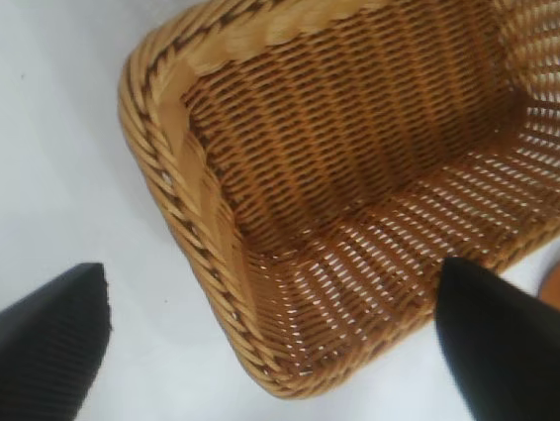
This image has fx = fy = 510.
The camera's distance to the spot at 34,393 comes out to 3.5 in.
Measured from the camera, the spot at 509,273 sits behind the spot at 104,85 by 5.7 in.
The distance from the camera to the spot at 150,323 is 12.7 in.
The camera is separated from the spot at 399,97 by 12.5 in.
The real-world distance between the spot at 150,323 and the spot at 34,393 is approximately 9.4 in.
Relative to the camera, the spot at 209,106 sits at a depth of 10.8 in.
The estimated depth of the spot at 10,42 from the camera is 10.0 in.
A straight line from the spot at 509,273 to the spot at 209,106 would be 11.3 in long.
